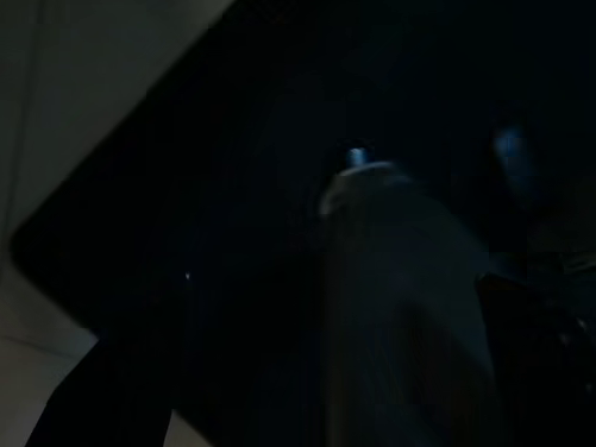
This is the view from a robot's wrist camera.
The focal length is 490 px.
Distance, point column 494, row 143 to point column 6, row 220?
A. 29.0 cm B. 122.4 cm C. 59.6 cm D. 14.1 cm
C. 59.6 cm
Distance, point column 13, row 182 to point column 140, row 99?
A. 19.6 cm B. 35.7 cm
A. 19.6 cm
Distance, point column 528, row 143 to point column 8, row 219?
A. 525.0 cm B. 258.9 cm C. 63.0 cm D. 127.7 cm
C. 63.0 cm
What's the distance from my viewpoint to point column 528, row 143?
A. 53.6 cm B. 34.7 cm C. 22.5 cm D. 82.6 cm
A. 53.6 cm
